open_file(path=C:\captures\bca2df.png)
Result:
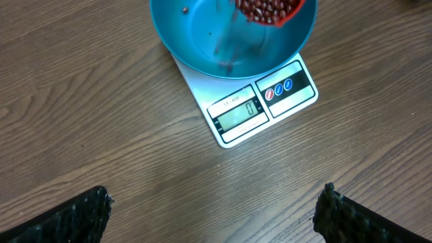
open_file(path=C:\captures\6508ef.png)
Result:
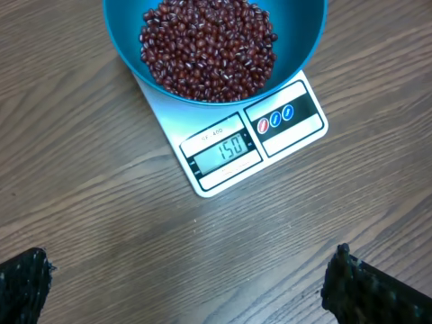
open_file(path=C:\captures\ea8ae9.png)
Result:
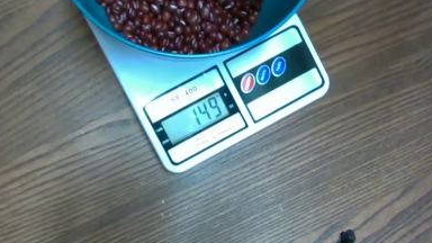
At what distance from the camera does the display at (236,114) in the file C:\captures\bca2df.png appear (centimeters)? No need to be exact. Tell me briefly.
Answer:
Close to 29 centimeters.
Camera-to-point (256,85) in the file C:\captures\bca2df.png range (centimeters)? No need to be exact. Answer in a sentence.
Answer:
The depth is 29 centimeters.
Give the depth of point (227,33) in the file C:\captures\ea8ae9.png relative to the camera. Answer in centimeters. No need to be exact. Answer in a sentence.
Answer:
It's roughly 26 centimeters from the lens.
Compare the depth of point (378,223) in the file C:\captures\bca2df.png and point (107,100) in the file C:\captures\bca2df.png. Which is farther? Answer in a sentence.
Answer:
I think point (107,100) in the file C:\captures\bca2df.png.
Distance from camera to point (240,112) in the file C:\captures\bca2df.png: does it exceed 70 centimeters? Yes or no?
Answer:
No
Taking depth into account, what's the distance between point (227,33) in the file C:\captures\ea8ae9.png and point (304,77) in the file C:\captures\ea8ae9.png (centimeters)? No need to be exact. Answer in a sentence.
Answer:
I'd say 8 centimeters.
